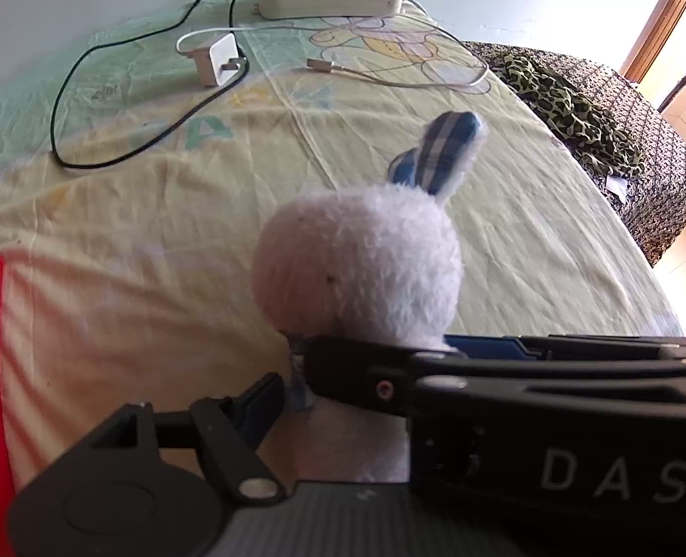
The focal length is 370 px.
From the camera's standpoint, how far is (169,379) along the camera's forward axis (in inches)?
6.15

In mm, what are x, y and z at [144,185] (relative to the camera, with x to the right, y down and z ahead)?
(-129, -60, 210)

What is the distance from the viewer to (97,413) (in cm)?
14.3

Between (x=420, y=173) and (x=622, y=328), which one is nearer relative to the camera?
(x=420, y=173)

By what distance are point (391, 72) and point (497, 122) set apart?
10.3 centimetres

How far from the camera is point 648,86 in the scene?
0.777m

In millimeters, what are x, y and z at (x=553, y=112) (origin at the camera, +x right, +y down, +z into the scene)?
(319, -262, 463)

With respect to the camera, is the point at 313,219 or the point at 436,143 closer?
the point at 313,219

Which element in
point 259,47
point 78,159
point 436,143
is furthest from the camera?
point 259,47

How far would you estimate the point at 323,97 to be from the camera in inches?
10.29

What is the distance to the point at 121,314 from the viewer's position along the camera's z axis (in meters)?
0.169

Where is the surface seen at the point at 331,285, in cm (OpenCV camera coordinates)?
(-0.3, 0.2, 10.1)

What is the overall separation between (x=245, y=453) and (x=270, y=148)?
0.665 feet

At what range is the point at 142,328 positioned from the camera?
167 millimetres

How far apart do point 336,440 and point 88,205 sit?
0.714ft

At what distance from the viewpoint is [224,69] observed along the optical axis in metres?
0.256

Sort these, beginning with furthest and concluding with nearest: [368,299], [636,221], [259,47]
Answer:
[636,221] > [259,47] > [368,299]

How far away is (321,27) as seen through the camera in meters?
0.330

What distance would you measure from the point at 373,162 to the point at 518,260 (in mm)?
110

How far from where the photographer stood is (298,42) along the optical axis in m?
0.308

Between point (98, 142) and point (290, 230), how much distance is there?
0.238 meters

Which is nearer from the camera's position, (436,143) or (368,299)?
(368,299)

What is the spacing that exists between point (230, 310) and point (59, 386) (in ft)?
0.350
